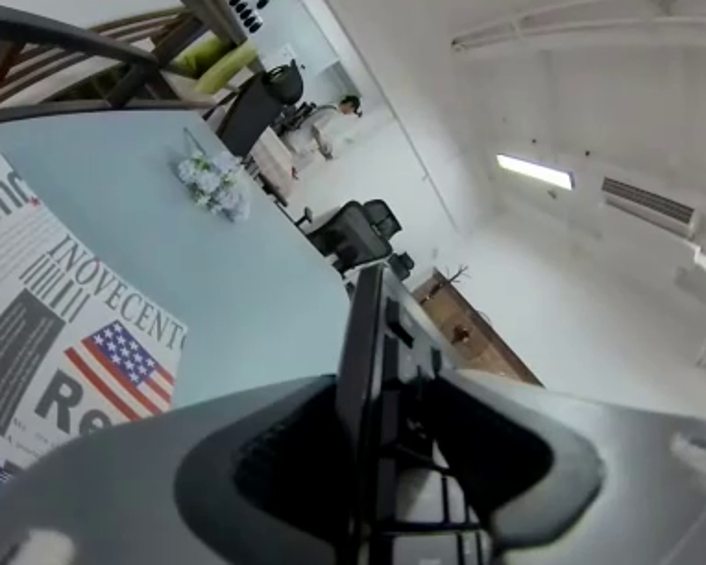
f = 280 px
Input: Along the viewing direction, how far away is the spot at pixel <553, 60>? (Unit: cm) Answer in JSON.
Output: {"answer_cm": 188.4}
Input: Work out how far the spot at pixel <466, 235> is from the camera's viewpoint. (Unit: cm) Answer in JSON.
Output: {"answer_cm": 460.2}
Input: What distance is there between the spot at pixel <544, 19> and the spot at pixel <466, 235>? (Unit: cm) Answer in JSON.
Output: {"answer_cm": 348.3}
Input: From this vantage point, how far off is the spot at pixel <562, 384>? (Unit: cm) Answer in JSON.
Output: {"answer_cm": 254.5}
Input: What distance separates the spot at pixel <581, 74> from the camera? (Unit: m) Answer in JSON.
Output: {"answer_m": 1.721}
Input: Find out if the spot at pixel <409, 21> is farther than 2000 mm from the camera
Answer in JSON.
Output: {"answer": true}
